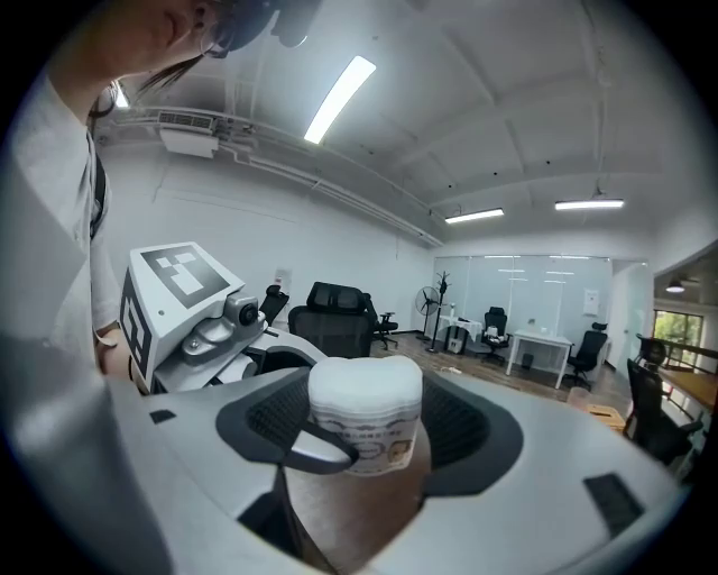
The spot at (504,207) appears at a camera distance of 312 cm.
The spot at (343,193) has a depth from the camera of 265 cm.
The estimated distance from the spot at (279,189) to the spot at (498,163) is 397 cm.
